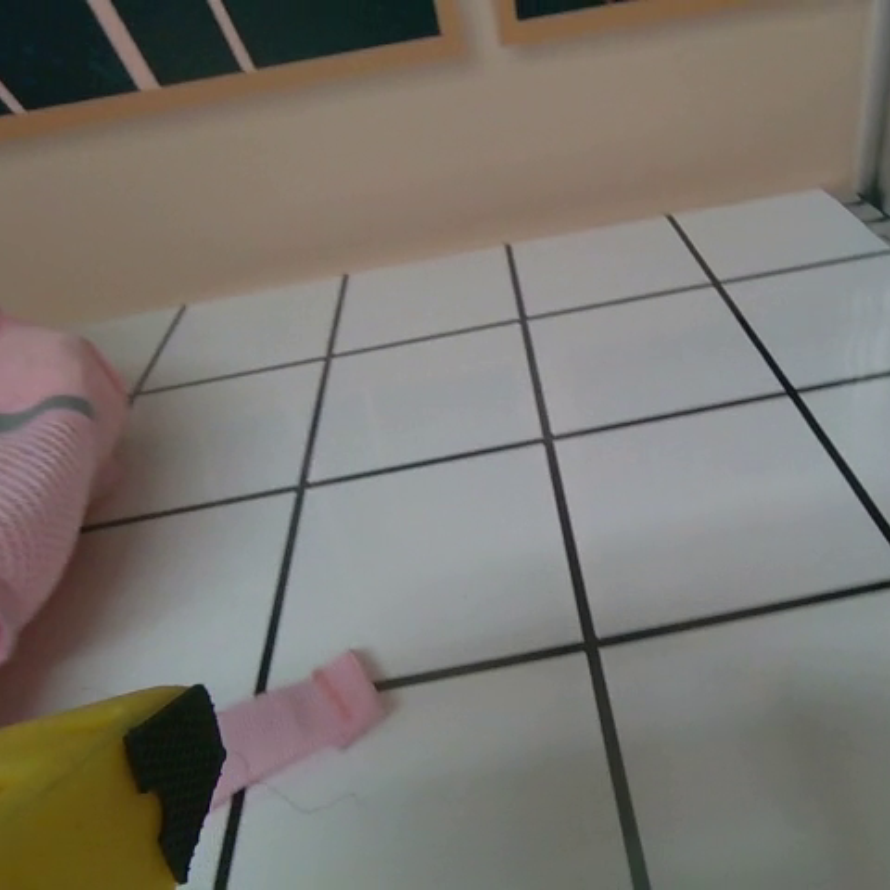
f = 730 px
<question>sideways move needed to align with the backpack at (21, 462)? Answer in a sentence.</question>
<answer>The arm's lateral step to align the jaws with the backpack at (21, 462) is 17.1 centimeters to the left.</answer>
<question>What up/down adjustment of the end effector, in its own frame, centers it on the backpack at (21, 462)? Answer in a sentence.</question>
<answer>In the tool frame, the vertical correction needed to align with the backpack at (21, 462) is 3.2 centimeters down.</answer>
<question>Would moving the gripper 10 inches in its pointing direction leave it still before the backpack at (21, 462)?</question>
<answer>no</answer>
